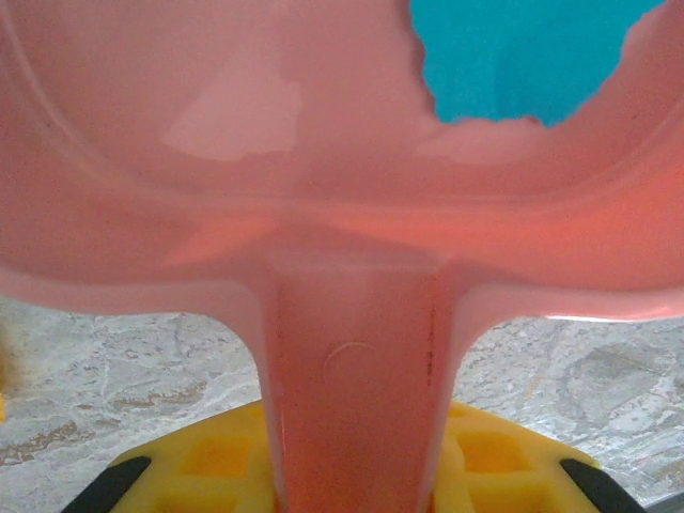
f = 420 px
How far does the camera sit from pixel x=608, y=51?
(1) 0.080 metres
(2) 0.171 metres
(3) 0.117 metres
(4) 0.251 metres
1

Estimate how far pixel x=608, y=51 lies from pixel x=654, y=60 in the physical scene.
0.009 metres

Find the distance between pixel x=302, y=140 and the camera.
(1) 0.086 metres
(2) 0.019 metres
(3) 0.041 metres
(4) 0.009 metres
1

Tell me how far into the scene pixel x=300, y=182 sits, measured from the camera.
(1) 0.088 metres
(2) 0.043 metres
1

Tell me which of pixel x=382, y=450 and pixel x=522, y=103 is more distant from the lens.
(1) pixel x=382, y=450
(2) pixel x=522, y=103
2

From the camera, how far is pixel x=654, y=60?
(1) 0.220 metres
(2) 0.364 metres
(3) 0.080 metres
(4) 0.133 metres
3

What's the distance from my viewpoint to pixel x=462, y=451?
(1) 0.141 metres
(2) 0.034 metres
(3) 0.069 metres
3

